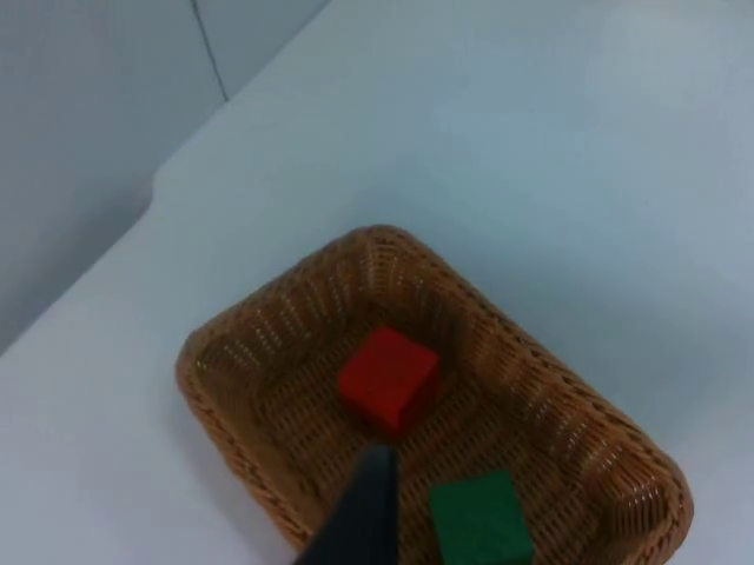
Determine the physical width of the red cube at x=389, y=379. Give it in inches. Return JSON. Answer: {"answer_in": 2.5}
Between the basket and the green cube at x=477, y=518, which is at greater depth? Return JSON. Answer: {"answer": "basket"}
Taking depth into account, what's the distance between the red cube at x=389, y=379 and the green cube at x=477, y=518 in inches? Return JSON. Answer: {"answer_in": 4.0}
What's the camera's distance to the red cube at x=389, y=379 in inches? Return JSON. Answer: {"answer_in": 18.2}
